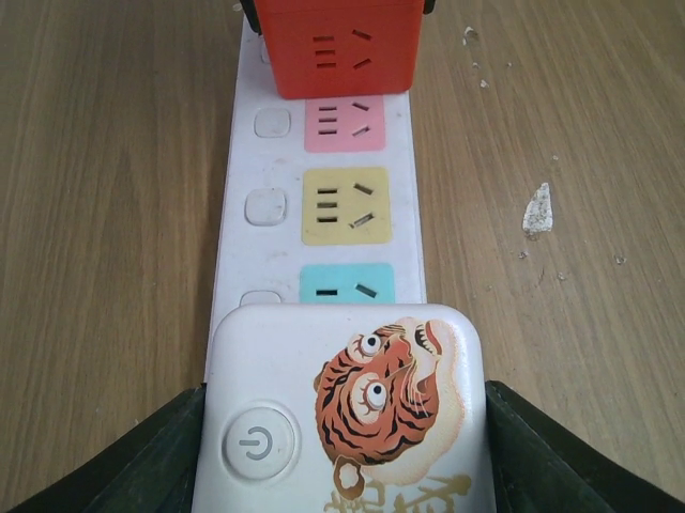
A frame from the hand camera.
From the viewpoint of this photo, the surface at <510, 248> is 7.4 in away.
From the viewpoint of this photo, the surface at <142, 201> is 8.0 in away.
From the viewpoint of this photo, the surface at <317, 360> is 3.2 in away.
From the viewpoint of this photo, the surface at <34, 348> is 7.0 in away.
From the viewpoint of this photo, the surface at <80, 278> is 7.5 in away.
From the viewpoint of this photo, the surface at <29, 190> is 8.2 in away.
